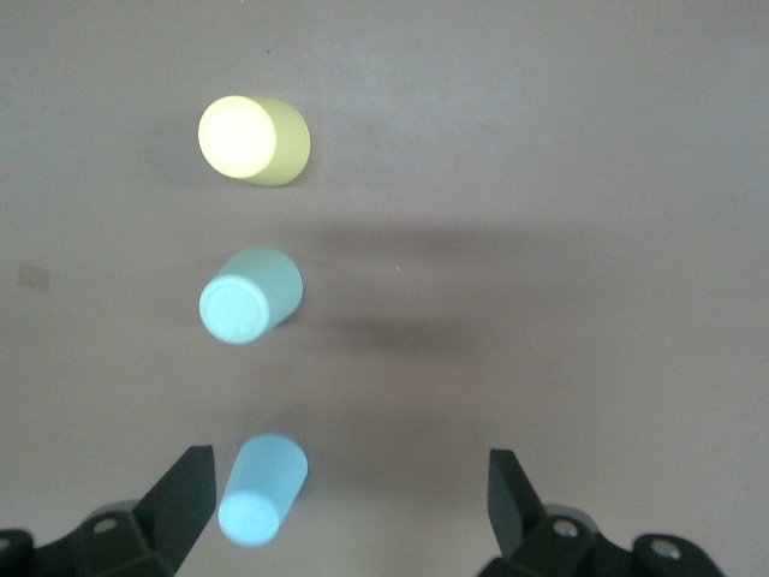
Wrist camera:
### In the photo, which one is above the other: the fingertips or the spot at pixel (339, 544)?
the fingertips

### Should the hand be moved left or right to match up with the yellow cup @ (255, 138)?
left

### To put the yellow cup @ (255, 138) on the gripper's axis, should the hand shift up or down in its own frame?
up

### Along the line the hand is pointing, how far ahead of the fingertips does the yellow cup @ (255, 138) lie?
7.2 inches

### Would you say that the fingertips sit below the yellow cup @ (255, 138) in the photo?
yes

